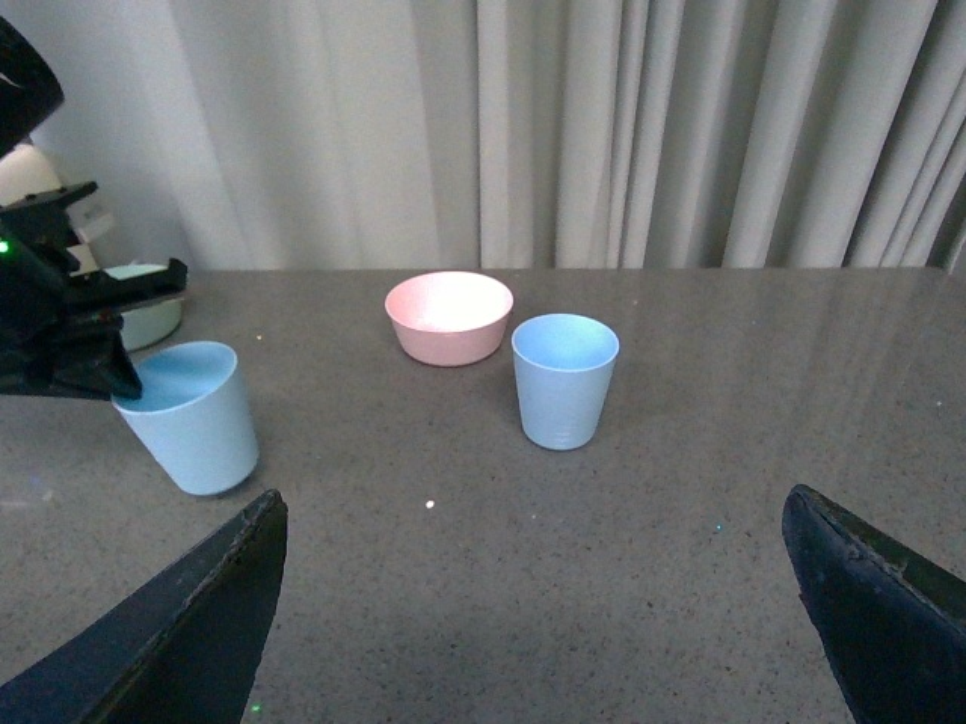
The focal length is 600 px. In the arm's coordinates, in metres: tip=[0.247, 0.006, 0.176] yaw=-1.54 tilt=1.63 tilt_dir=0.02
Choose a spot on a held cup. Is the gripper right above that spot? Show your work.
Held cup: at (193, 415)
Spot straight below the gripper: below the picture
Gap right in the picture ≈ -0.183 m
Gap up in the picture ≈ 0.228 m
Picture right, in the arm's axes = (cos(yaw), sin(yaw)) = (cos(-1.54), sin(-1.54)) = (0.031, -1.000)
Picture up, in the arm's axes = (-sin(yaw), cos(yaw)) = (1.000, 0.031)
Move = gap right × picture right + gap up × picture up = -0.183 × (0.031, -1.000) + 0.228 × (1.000, 0.031) = (0.222, 0.190) m
Goal = tip + move = (0.247, 0.006) + (0.222, 0.190) = (0.469, 0.196) m
Length of the move = √(0.222² + 0.190²) = 0.292 m
Lined up (within 0.02 m)? 0.292 ≥ 0.02, so no
